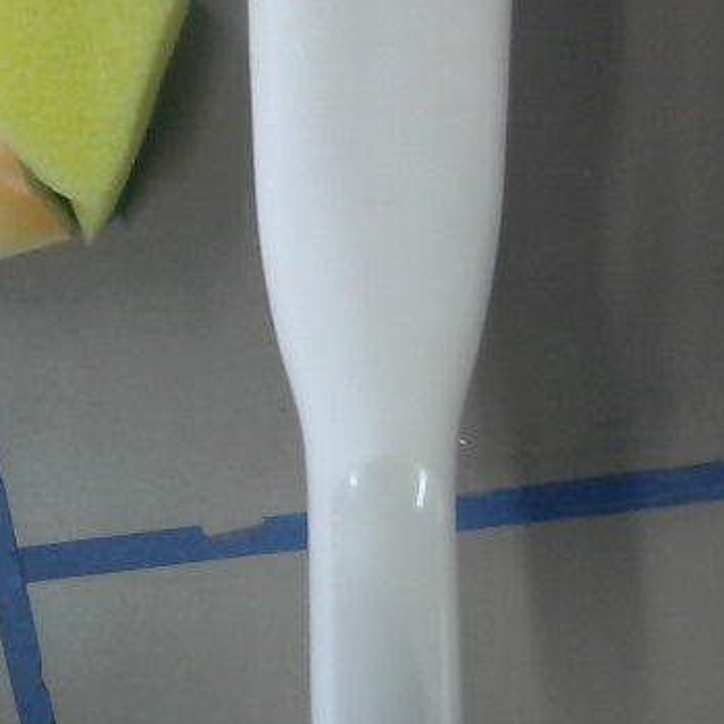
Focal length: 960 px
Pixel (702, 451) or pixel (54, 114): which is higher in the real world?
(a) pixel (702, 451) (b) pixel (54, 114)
(b)
